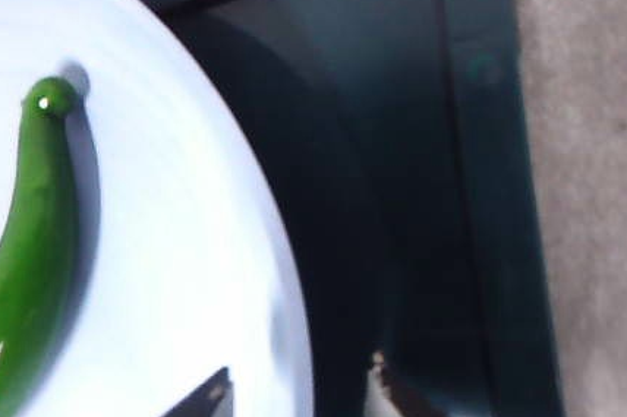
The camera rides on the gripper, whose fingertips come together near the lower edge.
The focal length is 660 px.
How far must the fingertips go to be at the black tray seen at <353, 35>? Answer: 7.7 centimeters
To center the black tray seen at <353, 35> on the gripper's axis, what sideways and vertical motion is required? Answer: 1.0 centimeters right, 6.5 centimeters up
